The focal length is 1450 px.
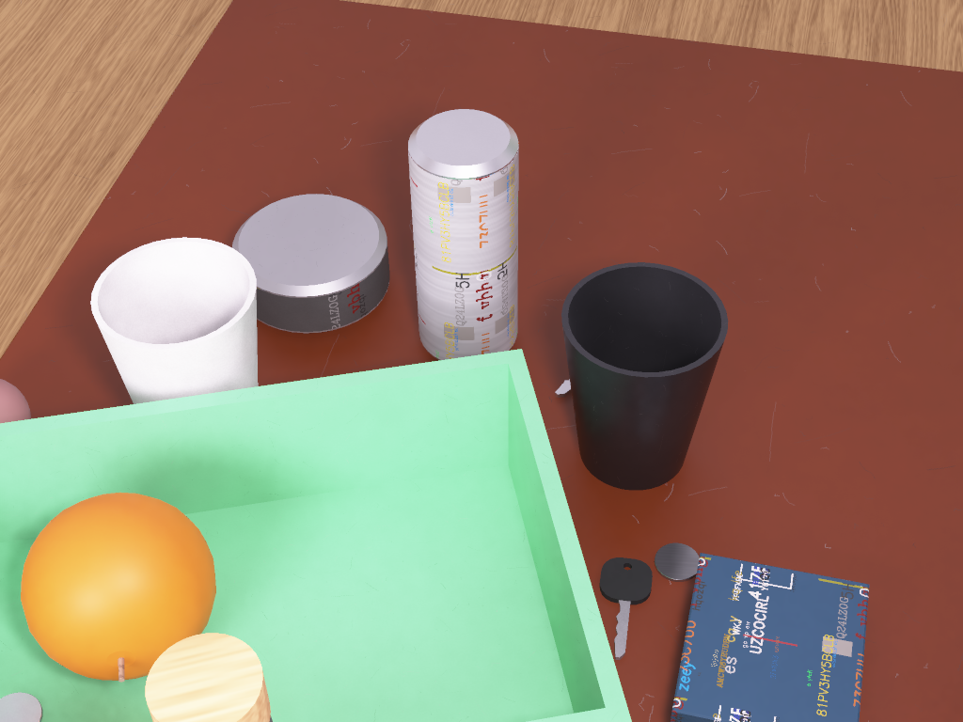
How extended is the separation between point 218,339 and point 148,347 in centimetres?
3.1

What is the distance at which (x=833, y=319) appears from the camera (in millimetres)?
795

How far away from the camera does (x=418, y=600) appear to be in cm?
66.5

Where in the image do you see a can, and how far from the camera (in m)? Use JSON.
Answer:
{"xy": [465, 232], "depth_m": 0.701}

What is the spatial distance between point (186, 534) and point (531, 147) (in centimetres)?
39.2

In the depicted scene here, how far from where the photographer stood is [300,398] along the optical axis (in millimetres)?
660

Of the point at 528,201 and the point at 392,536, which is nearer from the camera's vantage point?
the point at 392,536

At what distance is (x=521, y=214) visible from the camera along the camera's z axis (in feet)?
2.824

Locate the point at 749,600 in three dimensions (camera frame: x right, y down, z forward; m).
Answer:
(0.116, 0.104, 0.633)

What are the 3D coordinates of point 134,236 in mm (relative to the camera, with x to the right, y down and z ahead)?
(-203, -73, 852)

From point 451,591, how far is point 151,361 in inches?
6.75

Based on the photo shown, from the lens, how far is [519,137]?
0.914 m

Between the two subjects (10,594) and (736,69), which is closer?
(10,594)

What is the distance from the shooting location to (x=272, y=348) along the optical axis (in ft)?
2.575

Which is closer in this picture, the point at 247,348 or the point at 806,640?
the point at 806,640

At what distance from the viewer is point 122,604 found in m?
0.585

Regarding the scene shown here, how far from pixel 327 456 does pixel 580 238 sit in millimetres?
233

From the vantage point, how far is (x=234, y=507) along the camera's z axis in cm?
70.4

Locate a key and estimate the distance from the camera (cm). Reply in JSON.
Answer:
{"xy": [624, 592], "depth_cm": 66.6}
